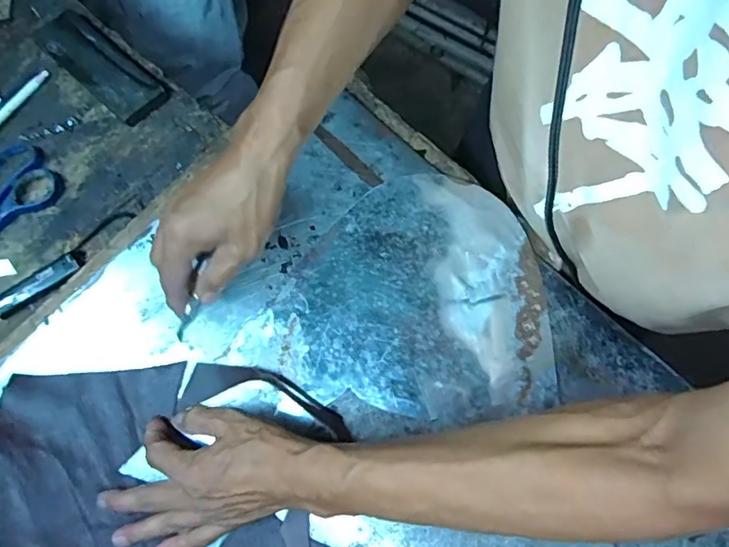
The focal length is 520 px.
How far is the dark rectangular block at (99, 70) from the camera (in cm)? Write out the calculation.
Edges: (28, 1), (158, 108)
True span: about 17.3 cm
Span in the image = sqrt((158 - 28)^2 + (108 - 1)^2) = 168 px
Depth = focal length * true span / span in the image = 520 * 17.3 / 168 = 53.5 cm
